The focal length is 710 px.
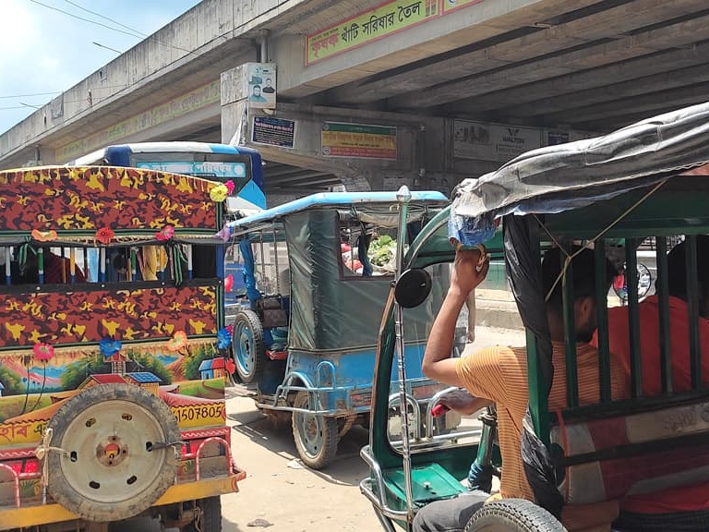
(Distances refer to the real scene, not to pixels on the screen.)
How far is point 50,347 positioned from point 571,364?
8.51 feet

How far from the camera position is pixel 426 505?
319cm

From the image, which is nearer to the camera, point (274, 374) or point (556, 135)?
point (274, 374)

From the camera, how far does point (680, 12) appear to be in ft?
36.6

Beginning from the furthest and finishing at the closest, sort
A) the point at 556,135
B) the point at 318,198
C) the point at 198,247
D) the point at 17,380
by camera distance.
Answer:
the point at 556,135 → the point at 318,198 → the point at 198,247 → the point at 17,380

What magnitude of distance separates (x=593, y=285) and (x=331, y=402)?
3.74m

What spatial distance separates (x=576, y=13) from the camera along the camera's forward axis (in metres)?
11.5

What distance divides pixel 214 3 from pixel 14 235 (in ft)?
43.5

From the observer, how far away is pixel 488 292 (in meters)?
15.7

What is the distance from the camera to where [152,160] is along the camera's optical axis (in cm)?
1122

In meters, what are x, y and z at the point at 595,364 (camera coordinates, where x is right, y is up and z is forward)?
(0.89, -0.36, 2.68)

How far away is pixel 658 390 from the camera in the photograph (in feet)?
9.29

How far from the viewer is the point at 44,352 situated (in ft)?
11.8

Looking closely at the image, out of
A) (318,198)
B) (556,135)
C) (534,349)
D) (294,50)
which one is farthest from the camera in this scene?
(556,135)

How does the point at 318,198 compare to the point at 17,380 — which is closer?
the point at 17,380

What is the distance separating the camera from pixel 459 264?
105 inches

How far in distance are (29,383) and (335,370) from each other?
10.1 feet

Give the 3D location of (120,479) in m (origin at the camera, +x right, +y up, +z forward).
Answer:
(-1.21, -1.10, 3.60)

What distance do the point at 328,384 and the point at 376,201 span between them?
165cm

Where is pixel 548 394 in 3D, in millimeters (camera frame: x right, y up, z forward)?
(668, -444, 2487)

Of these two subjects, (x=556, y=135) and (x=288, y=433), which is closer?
(x=288, y=433)

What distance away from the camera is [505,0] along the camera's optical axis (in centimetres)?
1070

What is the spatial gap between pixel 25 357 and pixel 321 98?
1431 centimetres
